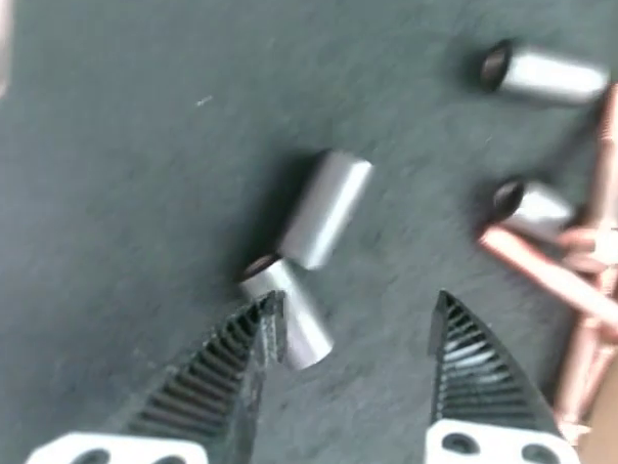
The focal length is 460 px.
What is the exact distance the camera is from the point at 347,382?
180 mm

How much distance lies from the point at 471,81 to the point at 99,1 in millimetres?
136

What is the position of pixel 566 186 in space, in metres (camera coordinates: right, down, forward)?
(0.114, -0.020, 0.205)

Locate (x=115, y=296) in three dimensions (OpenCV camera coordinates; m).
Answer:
(-0.063, 0.021, 0.152)

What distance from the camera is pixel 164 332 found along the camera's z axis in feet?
0.518

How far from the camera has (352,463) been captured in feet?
0.604

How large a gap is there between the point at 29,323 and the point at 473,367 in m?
0.128

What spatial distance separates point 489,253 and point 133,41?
0.156 meters

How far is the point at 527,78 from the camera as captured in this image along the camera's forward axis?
0.168m

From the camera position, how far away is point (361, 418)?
18.4 centimetres

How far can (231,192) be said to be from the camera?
0.525ft

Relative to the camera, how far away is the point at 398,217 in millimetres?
181

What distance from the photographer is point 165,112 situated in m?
0.151

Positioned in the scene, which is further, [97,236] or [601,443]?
[601,443]

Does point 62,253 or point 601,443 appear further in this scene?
point 601,443

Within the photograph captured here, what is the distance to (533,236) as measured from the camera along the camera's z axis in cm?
18.9

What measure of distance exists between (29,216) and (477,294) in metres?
0.167

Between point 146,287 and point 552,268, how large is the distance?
0.510ft

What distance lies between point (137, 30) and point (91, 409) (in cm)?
12.3

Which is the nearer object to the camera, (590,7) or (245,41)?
(245,41)

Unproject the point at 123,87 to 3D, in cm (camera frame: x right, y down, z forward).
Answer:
(-5.8, -4.5, 14.6)
